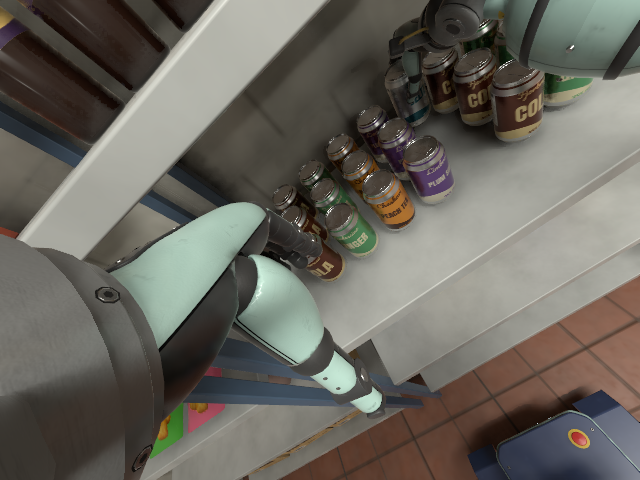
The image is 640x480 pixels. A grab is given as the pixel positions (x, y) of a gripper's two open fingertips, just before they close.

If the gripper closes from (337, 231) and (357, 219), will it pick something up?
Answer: No

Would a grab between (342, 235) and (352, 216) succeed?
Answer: No

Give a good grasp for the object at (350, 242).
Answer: [[330, 242], [364, 208]]

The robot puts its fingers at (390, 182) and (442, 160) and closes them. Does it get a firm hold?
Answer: No

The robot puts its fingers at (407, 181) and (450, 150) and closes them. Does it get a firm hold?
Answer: Yes

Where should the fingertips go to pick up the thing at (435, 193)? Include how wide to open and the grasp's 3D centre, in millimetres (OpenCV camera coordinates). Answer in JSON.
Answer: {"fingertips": [[400, 174], [452, 150]], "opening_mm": 86, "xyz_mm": [177, -130, 426]}

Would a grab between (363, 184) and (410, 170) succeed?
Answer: No

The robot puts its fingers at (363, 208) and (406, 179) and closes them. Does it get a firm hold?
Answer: Yes

